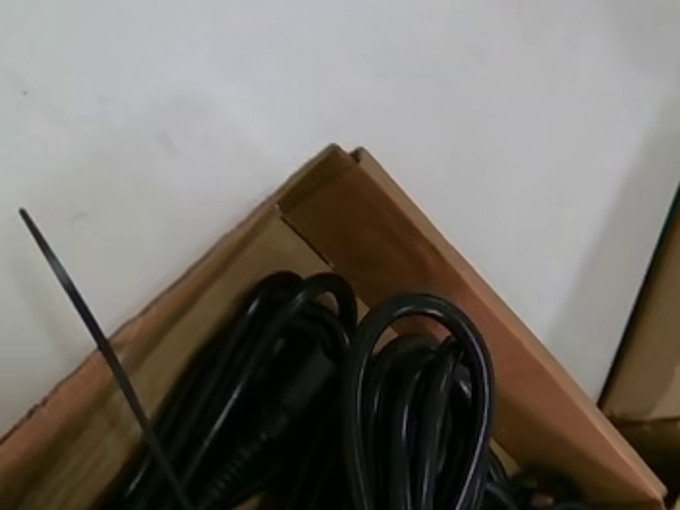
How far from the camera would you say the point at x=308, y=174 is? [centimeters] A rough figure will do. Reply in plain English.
The range from the camera to the point at x=308, y=174 is 24 cm.
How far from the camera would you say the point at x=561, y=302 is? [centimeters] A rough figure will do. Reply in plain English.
The range from the camera to the point at x=561, y=302 is 36 cm.
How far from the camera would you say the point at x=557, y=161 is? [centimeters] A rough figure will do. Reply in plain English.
The range from the camera to the point at x=557, y=161 is 38 cm.
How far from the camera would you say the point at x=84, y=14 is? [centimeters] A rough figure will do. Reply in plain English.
The range from the camera to the point at x=84, y=14 is 26 cm.
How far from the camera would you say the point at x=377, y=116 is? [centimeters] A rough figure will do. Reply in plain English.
The range from the camera to the point at x=377, y=116 is 32 cm.
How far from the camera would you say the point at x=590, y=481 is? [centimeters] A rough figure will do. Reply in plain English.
The range from the camera to the point at x=590, y=481 is 29 cm.
